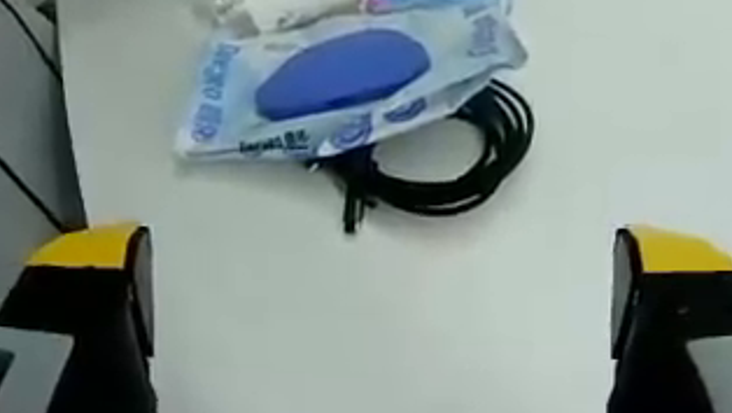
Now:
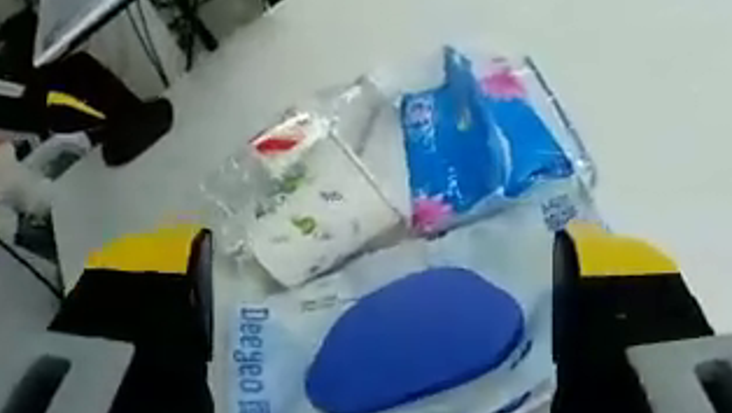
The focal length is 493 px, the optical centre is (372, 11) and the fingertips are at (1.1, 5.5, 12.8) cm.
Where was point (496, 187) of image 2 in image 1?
out of view
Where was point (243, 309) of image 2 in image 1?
[220, 43]
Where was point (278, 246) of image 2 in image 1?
out of view
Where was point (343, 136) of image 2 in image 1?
out of view
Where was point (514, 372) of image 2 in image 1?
[414, 87]
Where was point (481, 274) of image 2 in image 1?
[407, 33]
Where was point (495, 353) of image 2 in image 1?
[403, 78]
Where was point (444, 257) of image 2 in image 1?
[382, 24]
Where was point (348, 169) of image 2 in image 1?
out of view
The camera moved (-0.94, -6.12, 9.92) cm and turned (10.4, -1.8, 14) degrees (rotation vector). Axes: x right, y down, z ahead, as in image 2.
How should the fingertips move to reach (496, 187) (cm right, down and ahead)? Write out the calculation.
Same point in image 1: out of view, so can't triangulate
Depth ≈ 24.6 cm
Right of the camera ≈ 6.7 cm
Down from the camera ≈ 9.4 cm
Offset = (right, down, depth) - fingertips = (6.7, 9.4, 24.6) - (1.1, 5.5, 12.8) = (5.6, 3.9, 11.8) cm
Between the fingers? no
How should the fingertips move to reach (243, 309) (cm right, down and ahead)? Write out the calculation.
Same point in image 1: (220, 43)
Lens distortion: too large to triangulate
Depth ≈ 24.3 cm
Right of the camera ≈ -7.5 cm
Down from the camera ≈ 17.4 cm
Offset = (right, down, depth) - fingertips = (-7.5, 17.4, 24.3) - (1.1, 5.5, 12.8) = (-8.6, 11.9, 11.5) cm
Between the fingers? no
